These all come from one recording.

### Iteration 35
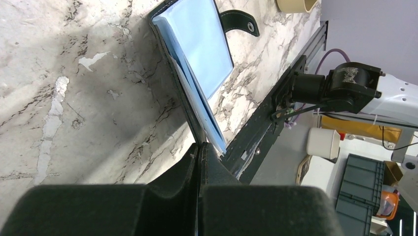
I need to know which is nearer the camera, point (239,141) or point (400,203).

point (239,141)


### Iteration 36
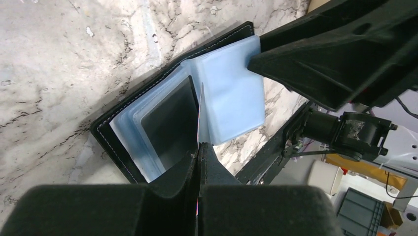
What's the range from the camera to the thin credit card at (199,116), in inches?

6.9 inches

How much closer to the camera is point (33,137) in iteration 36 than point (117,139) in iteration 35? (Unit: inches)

2.0 inches

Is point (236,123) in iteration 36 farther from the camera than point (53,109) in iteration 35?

yes

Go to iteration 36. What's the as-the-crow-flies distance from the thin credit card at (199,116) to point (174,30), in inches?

2.7 inches

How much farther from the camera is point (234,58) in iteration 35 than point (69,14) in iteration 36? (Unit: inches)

6.5 inches

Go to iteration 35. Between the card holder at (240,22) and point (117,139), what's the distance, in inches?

6.3 inches

